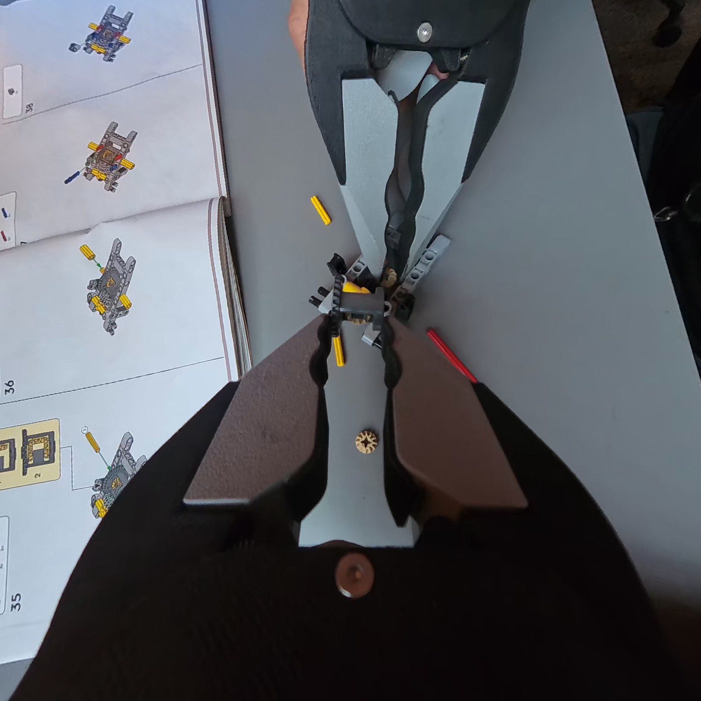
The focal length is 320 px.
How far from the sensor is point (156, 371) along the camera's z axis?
0.21m

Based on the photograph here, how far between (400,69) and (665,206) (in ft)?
0.89

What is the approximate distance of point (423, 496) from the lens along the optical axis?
67 mm

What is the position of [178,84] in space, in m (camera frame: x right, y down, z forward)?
(-0.139, -0.216, 0.265)

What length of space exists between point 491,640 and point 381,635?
0.01 meters

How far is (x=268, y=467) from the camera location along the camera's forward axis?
2.79 inches

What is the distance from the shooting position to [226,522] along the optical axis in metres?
0.06

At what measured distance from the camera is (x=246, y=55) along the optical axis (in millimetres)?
265

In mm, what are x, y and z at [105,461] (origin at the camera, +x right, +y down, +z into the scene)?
(-156, 71, 210)

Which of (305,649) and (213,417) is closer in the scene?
(305,649)

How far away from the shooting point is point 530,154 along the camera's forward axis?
0.21 metres

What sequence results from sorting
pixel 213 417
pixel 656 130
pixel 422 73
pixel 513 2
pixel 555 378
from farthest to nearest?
pixel 656 130
pixel 555 378
pixel 422 73
pixel 513 2
pixel 213 417

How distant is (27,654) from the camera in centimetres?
19.5

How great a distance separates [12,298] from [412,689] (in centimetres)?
32.1

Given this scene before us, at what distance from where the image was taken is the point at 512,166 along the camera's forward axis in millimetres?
215

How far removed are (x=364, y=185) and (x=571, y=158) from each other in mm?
155

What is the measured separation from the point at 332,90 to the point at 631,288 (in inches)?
7.76

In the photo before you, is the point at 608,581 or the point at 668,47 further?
the point at 668,47

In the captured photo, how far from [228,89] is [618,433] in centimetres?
36.5

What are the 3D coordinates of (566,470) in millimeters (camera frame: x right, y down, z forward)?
(47, 26, 69)

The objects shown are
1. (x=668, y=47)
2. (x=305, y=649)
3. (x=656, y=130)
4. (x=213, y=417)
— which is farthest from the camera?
(x=668, y=47)

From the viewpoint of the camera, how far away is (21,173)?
0.27 m

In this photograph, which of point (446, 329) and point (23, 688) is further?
point (446, 329)
